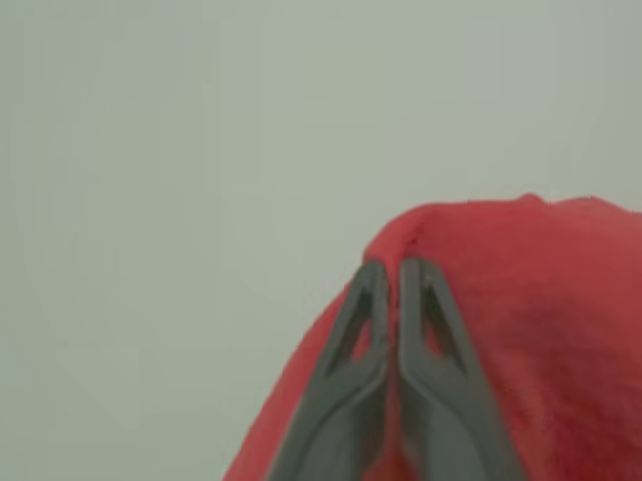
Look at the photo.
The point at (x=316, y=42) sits 45 centimeters from the camera.
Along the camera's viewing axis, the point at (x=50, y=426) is 37 centimeters out.
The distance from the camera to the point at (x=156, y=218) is 38 centimeters.
